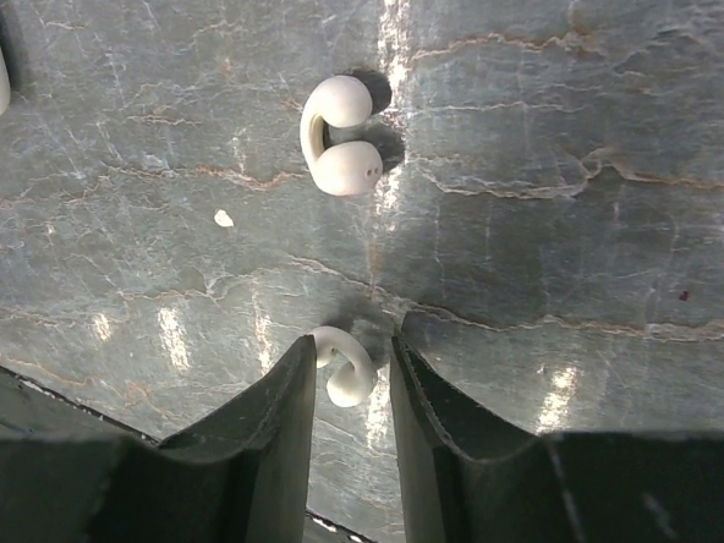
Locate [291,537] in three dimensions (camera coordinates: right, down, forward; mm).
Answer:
(-13, 51, 89)

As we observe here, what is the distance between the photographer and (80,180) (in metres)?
0.178

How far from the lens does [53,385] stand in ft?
0.931

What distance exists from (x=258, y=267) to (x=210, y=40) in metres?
0.069

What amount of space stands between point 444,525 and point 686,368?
9.1cm

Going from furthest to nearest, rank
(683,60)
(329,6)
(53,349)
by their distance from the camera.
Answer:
(53,349)
(329,6)
(683,60)

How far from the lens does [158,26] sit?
0.433 ft

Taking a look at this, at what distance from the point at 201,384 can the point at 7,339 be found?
0.152 meters

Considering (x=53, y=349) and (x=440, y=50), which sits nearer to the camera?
(x=440, y=50)

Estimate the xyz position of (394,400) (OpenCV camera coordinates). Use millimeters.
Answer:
(9, 35, 129)

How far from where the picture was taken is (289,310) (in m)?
0.165

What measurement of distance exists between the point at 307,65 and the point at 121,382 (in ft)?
0.650

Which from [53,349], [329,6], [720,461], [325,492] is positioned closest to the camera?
[720,461]

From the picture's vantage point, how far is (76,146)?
17.0 cm

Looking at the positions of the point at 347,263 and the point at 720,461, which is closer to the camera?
the point at 720,461

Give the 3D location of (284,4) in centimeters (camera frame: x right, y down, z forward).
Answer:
(-1.9, -6.4, 11.5)

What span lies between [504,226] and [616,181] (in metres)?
0.026

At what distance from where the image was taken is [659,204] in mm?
102

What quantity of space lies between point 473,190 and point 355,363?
0.225 ft

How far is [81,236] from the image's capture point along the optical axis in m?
0.196

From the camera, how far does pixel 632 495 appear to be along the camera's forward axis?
3.2 cm

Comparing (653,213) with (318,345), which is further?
(318,345)

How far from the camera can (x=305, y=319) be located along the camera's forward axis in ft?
0.540
